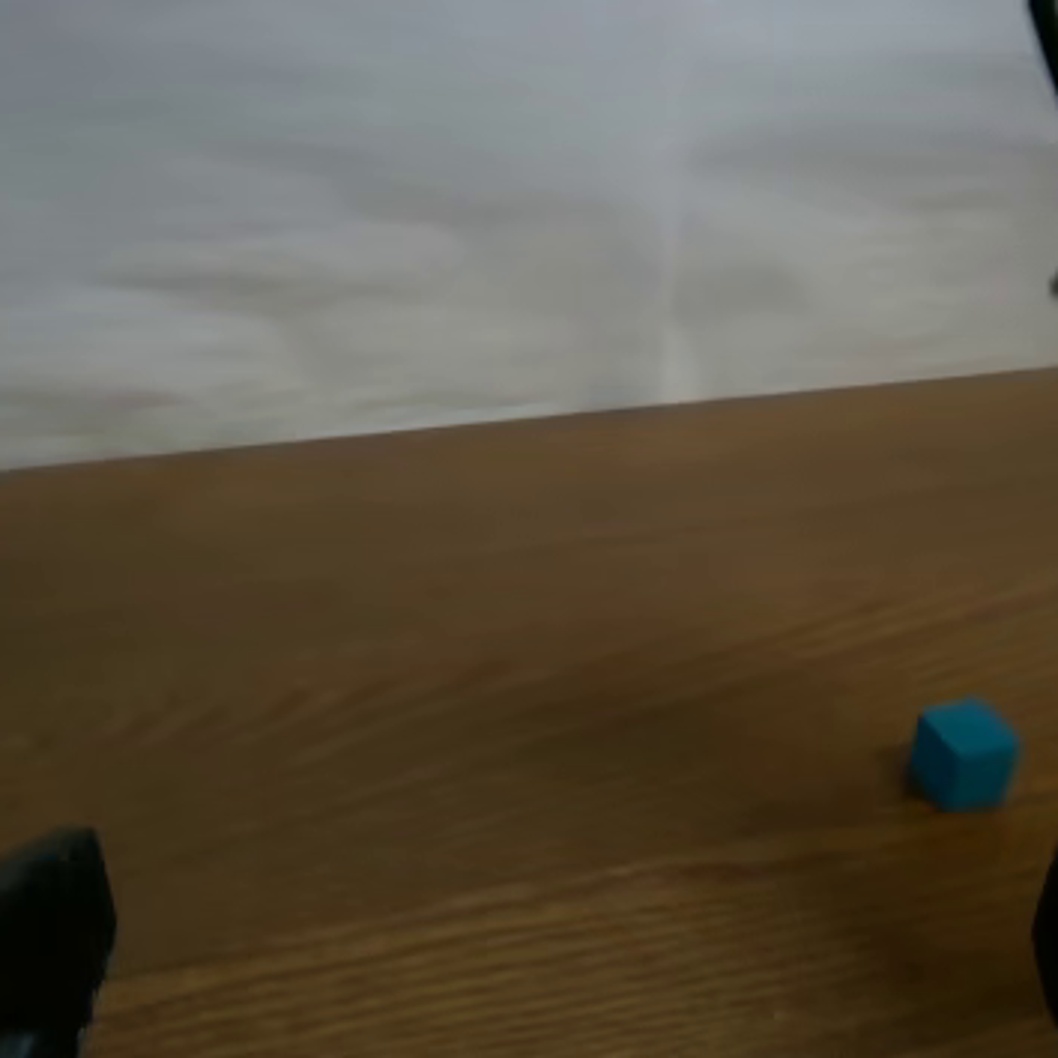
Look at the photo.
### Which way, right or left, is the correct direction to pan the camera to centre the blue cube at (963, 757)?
right

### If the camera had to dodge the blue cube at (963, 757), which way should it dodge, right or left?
left

